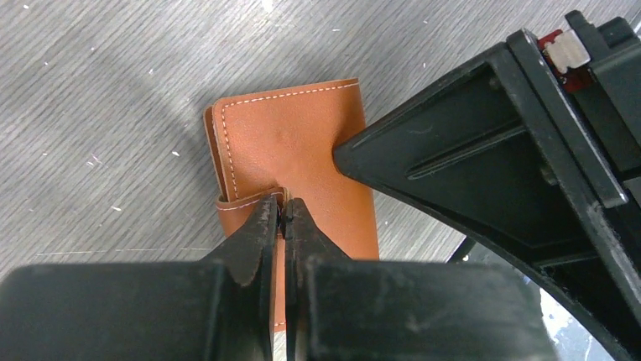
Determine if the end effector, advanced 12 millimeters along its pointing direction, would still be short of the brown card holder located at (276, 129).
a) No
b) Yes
b
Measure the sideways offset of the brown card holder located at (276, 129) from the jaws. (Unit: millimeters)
left: 1 millimeter
